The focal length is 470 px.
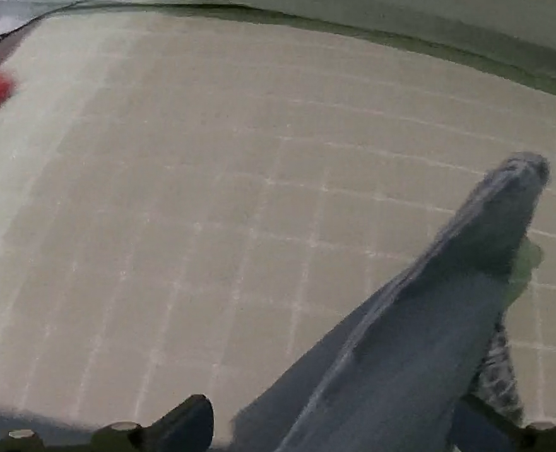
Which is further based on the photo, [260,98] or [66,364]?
[260,98]

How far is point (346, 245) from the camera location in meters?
0.302

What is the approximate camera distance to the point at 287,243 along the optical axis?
11.90 inches

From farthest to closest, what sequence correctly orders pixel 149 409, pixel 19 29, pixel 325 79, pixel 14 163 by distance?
pixel 19 29 > pixel 325 79 > pixel 14 163 > pixel 149 409

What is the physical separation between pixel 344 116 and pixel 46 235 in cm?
24.8

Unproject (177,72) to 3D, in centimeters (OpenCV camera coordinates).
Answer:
(-9.6, -14.5, 41.9)

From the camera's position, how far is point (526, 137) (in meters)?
0.371

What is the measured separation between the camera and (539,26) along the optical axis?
0.374 meters

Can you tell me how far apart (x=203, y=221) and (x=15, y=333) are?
0.147 metres

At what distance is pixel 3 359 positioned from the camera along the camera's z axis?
0.838ft

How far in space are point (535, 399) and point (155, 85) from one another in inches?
15.37

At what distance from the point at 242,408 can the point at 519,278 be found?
19.9 cm

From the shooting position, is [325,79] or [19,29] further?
[19,29]

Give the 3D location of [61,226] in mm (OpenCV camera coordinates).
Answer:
(-156, -4, 315)

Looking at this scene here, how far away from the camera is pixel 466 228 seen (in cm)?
23.3

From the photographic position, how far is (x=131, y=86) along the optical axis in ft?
1.341

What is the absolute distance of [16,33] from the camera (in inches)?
19.70

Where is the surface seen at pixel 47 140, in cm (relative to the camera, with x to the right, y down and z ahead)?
(-20.0, -7.9, 37.1)

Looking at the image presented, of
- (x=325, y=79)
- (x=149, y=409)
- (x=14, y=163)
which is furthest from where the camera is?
(x=325, y=79)

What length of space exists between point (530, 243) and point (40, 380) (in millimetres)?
340

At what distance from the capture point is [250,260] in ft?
0.968

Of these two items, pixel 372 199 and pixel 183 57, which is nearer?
pixel 372 199

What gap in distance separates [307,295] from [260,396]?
69mm
